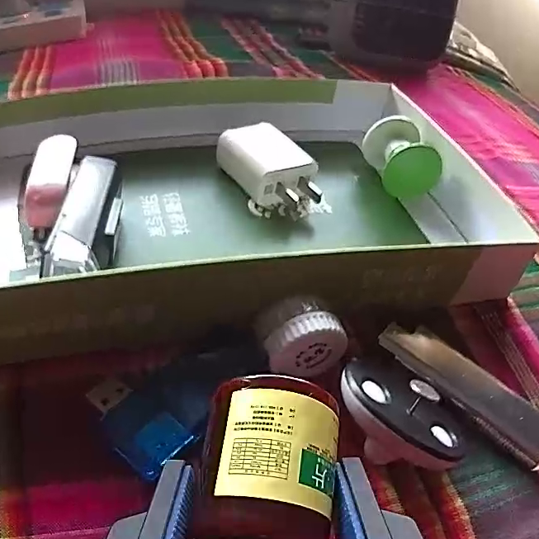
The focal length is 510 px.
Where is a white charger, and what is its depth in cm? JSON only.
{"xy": [270, 167], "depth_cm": 21.6}
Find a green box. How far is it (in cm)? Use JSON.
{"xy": [472, 261], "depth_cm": 18.5}
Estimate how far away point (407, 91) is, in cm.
37.4
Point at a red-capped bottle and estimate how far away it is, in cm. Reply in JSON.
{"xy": [270, 443], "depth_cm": 10.4}
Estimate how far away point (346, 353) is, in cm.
17.9
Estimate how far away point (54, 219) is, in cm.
19.3
